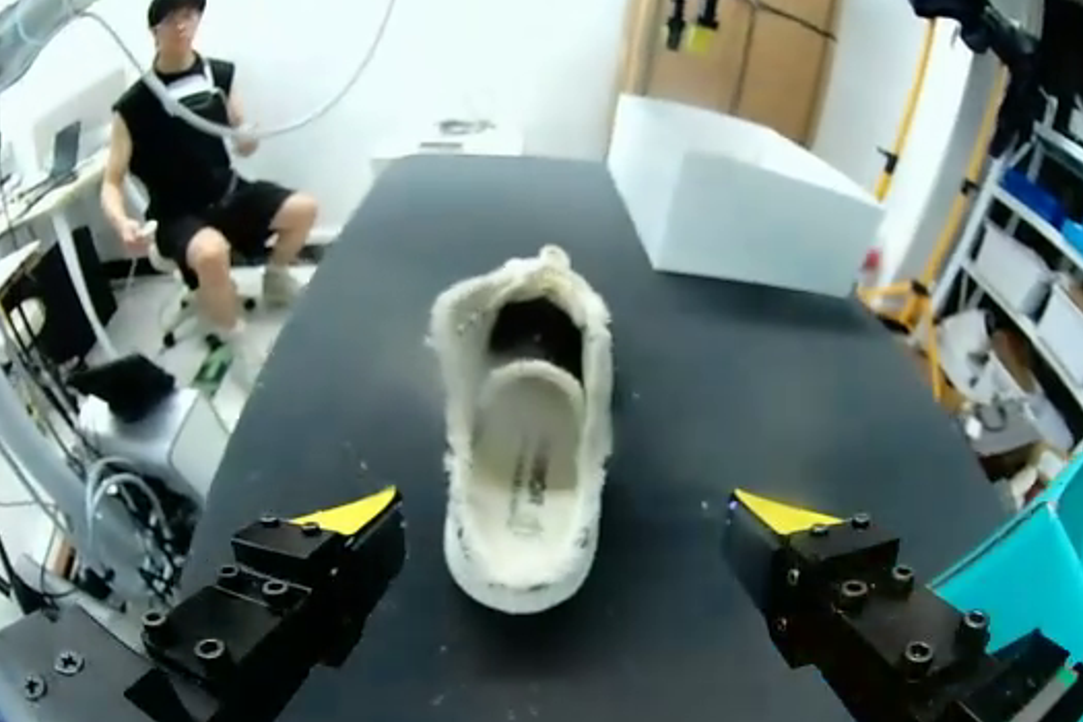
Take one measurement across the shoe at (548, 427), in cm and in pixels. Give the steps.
Actual size: about 7.9 cm
Endpoints: (446, 437), (611, 422)
Size in the image = sqrt((611 - 446)^2 + (437 - 422)^2) = 166 px
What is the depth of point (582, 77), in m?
1.350
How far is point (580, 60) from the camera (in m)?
1.310
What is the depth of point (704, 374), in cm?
34.9
